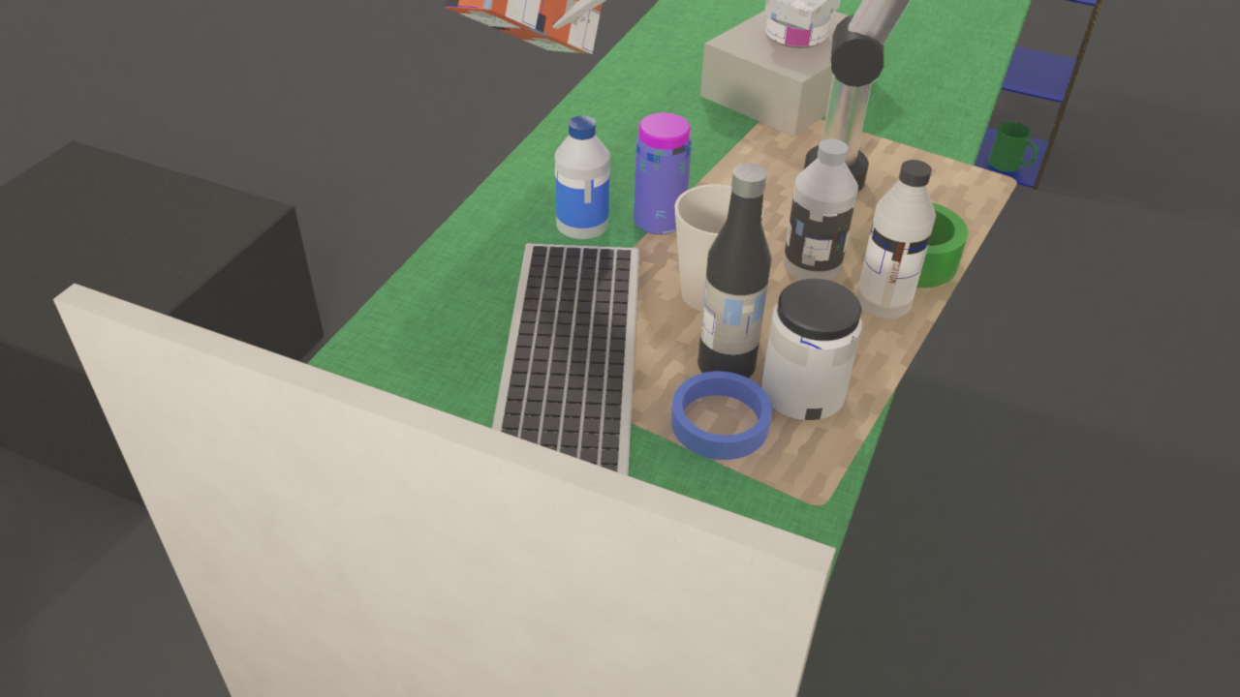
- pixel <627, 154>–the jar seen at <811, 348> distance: 20.3 inches
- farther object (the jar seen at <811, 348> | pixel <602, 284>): pixel <602, 284>
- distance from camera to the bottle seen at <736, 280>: 38.2 inches
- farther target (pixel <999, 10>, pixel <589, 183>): pixel <999, 10>
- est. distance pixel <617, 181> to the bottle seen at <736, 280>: 15.7 inches
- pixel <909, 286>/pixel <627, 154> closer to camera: pixel <909, 286>
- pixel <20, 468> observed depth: 79.9 inches
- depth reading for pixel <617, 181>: 52.1 inches
